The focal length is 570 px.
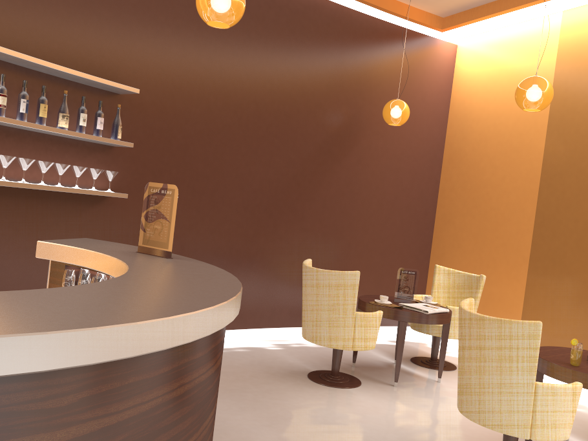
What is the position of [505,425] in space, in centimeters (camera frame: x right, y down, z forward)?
(118, 114, 321)

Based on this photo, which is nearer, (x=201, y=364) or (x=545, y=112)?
(x=201, y=364)

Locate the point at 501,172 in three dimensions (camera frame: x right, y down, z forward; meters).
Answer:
(2.39, -0.55, 6.67)

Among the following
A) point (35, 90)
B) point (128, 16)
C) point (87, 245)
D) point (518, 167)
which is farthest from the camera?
point (518, 167)

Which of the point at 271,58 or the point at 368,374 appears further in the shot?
the point at 271,58

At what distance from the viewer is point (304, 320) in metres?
4.94

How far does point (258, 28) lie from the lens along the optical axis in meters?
5.88

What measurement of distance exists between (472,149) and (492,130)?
1.14 ft

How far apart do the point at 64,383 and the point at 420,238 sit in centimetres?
636

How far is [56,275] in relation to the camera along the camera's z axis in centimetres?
332

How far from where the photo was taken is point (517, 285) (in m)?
6.32

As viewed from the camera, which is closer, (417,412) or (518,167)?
(417,412)

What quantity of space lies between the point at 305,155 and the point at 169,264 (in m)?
3.67

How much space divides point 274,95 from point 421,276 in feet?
10.3

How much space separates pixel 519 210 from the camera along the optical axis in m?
6.39

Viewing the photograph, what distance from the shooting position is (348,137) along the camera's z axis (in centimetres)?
674

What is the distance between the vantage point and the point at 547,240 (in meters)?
6.05

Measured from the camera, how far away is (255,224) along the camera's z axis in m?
6.10

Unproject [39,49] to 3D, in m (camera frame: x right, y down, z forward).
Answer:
(-1.88, -1.27, 4.22)

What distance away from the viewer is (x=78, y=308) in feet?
5.50

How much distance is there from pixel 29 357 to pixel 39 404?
6.4 inches

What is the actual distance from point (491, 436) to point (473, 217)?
3.34 m

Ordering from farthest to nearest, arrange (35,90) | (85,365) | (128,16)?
(128,16), (35,90), (85,365)
